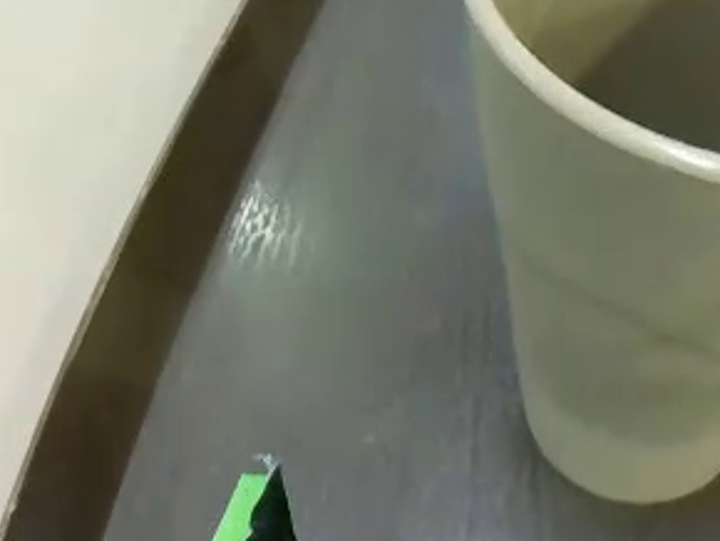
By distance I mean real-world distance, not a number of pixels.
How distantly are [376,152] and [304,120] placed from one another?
0.032 m

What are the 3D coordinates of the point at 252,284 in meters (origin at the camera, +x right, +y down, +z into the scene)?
(-0.035, 0.004, 0.287)

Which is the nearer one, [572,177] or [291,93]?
[572,177]

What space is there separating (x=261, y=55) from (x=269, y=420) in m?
0.140

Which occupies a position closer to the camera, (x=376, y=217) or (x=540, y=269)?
(x=540, y=269)

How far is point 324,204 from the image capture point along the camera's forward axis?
300mm

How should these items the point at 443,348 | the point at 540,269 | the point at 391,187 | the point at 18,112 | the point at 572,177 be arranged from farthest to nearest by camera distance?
the point at 18,112 > the point at 391,187 > the point at 443,348 > the point at 540,269 > the point at 572,177

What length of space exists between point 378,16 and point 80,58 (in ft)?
0.421

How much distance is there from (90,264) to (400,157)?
11.4cm

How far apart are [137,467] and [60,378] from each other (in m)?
0.035

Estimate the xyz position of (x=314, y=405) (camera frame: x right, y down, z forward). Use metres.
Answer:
(-0.014, 0.039, 0.262)

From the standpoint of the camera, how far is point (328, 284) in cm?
28.3

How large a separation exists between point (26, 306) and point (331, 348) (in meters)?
0.113

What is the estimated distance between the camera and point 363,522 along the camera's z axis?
0.240 m

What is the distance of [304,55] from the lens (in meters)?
0.339

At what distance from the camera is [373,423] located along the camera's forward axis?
0.255 m

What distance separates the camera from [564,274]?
0.449 ft

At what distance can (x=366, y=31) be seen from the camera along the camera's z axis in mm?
340

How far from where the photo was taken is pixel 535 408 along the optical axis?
0.218 meters

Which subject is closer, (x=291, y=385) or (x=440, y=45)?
(x=291, y=385)

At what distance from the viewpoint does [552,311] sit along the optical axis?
15.2cm

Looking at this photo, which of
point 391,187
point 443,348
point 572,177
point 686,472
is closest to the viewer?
point 572,177

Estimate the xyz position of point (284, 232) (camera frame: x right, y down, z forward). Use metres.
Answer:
(-0.025, -0.012, 0.296)
